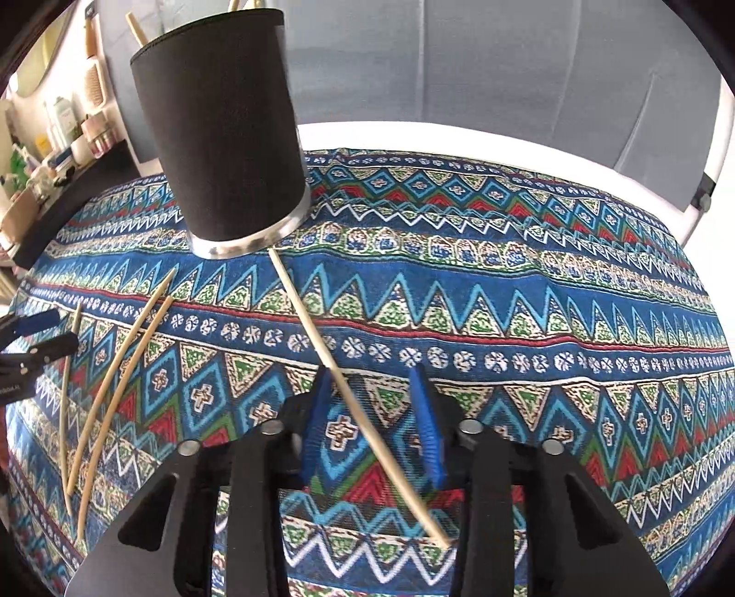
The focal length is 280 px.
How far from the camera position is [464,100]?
28.8 cm

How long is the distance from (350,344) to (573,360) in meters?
0.128

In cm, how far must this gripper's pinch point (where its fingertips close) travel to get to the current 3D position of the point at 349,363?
1.4

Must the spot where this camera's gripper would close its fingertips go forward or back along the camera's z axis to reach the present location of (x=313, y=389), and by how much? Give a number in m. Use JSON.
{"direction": "back", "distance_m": 0.031}

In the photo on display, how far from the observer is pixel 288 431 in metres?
0.075

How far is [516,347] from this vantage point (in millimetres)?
136

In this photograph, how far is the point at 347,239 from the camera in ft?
0.619

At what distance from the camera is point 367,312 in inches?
6.01

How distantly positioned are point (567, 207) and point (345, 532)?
1.056 ft

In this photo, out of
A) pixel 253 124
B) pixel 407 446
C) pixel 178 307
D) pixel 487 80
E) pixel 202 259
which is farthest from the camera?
pixel 487 80

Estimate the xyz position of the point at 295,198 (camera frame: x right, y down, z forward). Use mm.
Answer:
(-53, -81, 196)

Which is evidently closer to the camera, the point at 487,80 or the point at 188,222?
the point at 188,222

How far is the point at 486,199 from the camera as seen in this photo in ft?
0.736

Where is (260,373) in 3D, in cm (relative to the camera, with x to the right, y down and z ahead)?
(-5.3, 3.4, 13.2)

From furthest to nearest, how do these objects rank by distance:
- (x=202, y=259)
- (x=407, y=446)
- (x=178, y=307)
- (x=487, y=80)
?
(x=487, y=80), (x=202, y=259), (x=178, y=307), (x=407, y=446)

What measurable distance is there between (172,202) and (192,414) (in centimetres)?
25.6

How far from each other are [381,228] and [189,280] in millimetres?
144

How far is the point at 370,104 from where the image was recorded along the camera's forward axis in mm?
318

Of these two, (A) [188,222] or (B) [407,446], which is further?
(A) [188,222]

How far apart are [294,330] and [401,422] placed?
73mm

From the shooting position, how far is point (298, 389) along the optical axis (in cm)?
12.7

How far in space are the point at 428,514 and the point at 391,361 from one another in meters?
0.075

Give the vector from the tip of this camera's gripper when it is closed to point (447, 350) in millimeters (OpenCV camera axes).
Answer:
(40, -14, 8)

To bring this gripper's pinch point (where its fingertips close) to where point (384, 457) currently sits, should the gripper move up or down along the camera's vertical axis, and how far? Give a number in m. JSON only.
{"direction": "down", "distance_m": 0.028}

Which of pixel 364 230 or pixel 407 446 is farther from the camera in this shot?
pixel 364 230

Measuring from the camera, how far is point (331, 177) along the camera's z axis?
23.8cm

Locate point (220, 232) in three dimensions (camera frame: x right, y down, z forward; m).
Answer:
(-0.103, -0.052, 0.175)
